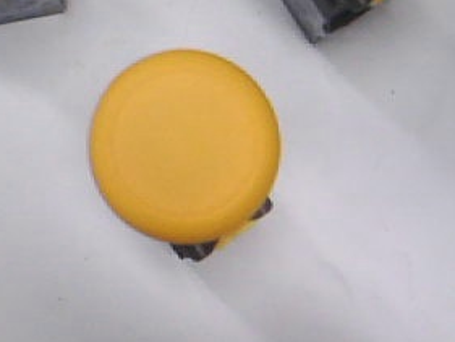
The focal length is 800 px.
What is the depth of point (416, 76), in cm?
23.5
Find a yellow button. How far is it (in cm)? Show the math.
Location: (183, 138)
Endpoints: (184, 51), (184, 243)
Size in the image = 243 - 51 = 192 px
Real size ≈ 3.8 cm
Depth = focal length * real size / size in the image = 800 * 3.8 / 192 = 15.8 cm
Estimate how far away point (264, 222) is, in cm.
23.1
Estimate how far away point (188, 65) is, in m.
0.156
